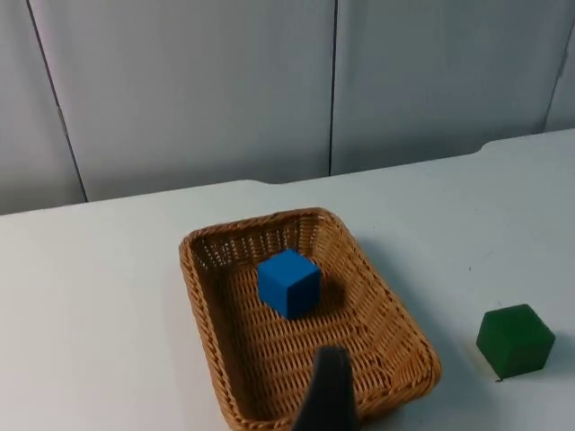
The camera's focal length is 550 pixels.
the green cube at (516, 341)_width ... 7.3 cm.
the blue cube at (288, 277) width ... 6.9 cm.
